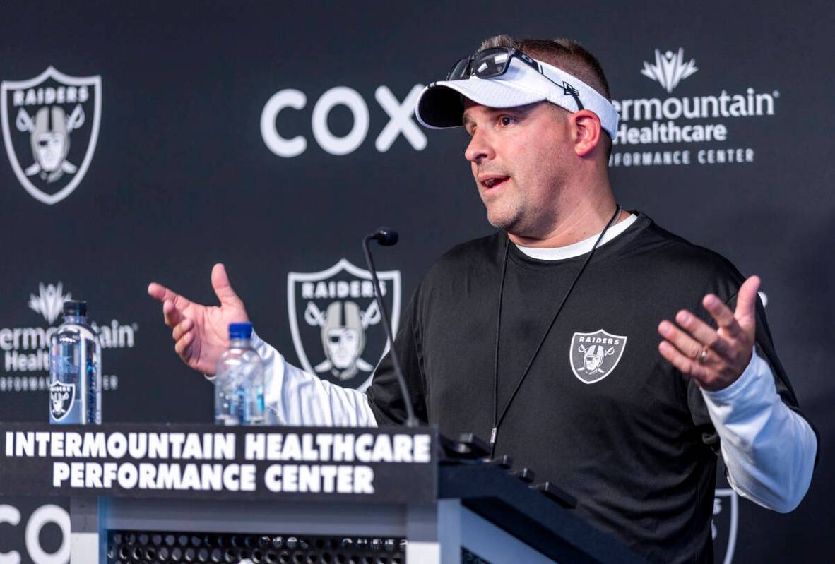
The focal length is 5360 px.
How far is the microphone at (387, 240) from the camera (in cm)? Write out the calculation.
Opposite edges: (384, 228), (406, 425)
Actual size across the view ≈ 25.7 cm
Size in pixels = √((406 - 384)² + (425 - 228)²) = 198 px
Distance from the camera = focal length · actual size / size in pixels = 5360 · 25.7 / 198 = 695.7 cm
